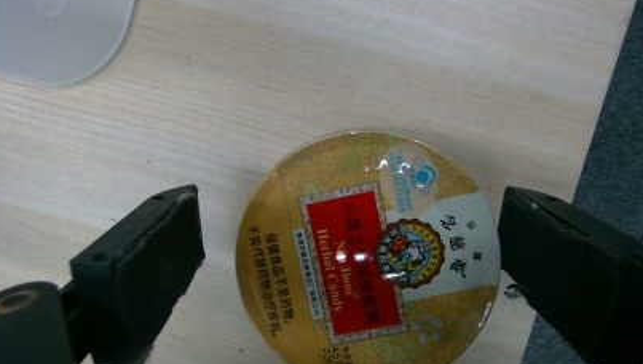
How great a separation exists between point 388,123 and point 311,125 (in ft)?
0.083

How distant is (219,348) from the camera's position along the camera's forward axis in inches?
4.79

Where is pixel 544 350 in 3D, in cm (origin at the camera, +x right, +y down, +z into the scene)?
(46.3, 34.9, 72.0)

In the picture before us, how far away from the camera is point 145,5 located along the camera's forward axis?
114 millimetres

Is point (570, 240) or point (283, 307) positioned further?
point (283, 307)

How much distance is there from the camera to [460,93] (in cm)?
11.3

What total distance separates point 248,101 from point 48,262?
0.092 m

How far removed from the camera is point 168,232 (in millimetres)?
74

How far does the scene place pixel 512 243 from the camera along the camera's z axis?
3.30 inches

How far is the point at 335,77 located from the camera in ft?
0.373

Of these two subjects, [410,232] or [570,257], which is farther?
[410,232]

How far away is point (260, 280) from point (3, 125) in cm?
10.7

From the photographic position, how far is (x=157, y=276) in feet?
0.229

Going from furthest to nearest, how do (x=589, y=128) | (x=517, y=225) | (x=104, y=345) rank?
(x=589, y=128) > (x=517, y=225) > (x=104, y=345)

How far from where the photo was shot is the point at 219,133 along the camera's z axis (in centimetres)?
11.6

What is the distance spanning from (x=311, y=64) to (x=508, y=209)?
7.3 centimetres

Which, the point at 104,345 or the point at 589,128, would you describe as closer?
the point at 104,345

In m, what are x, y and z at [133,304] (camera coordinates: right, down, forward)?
(-0.034, 0.022, 0.062)

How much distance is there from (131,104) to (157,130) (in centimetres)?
1.2

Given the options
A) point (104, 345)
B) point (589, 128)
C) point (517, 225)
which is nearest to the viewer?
point (104, 345)

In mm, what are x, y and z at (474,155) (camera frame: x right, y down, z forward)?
(50, -9, 114)

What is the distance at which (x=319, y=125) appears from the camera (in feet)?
0.377

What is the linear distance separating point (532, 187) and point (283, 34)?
3.78 inches
